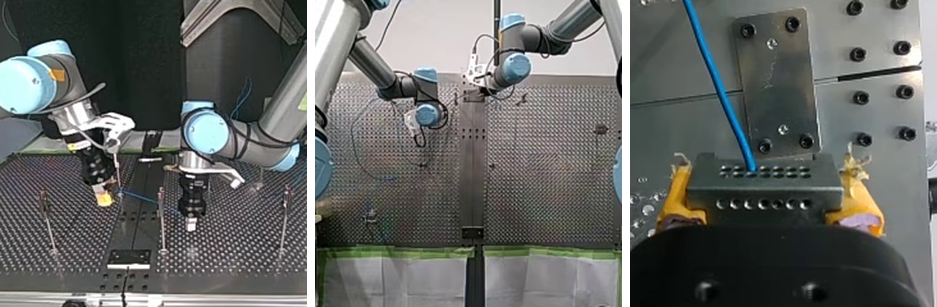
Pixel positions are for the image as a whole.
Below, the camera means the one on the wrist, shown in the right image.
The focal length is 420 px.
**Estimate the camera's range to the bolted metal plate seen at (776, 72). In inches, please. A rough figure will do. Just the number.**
12

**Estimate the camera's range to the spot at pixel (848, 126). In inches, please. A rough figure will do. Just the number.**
12

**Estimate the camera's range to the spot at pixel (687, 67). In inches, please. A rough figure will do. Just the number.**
12

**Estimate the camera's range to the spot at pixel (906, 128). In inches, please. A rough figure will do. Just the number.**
12

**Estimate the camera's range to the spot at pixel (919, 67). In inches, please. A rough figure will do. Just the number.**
12

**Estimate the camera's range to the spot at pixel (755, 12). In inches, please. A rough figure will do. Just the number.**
12

